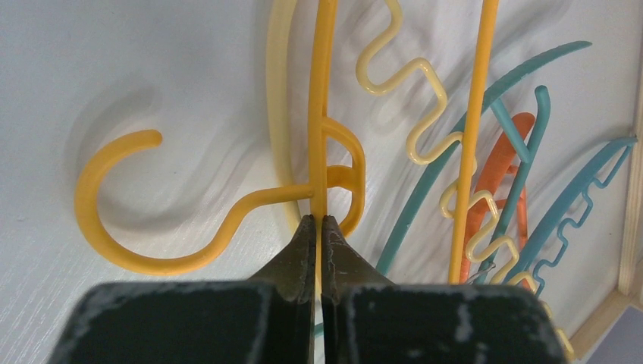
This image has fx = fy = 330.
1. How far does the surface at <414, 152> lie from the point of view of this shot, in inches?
Maybe 6.7 in.
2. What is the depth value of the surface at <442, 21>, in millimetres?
About 167 mm from the camera.
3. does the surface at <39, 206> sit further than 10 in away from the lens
no
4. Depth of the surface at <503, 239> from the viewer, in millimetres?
Looks like 229 mm.
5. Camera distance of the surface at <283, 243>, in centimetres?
About 17.1 cm from the camera.
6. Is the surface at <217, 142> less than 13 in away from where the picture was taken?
yes
